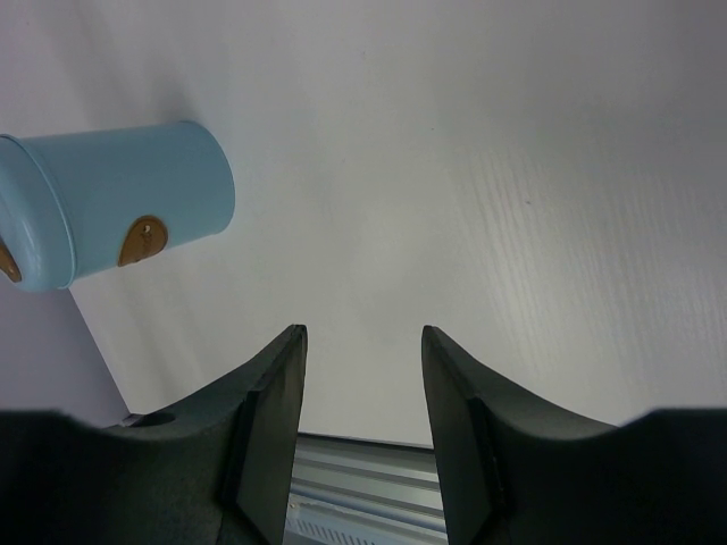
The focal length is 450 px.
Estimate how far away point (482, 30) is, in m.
0.228
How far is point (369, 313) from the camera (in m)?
0.344
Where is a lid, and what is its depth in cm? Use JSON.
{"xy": [36, 244], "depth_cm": 27.8}
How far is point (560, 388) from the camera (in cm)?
27.3
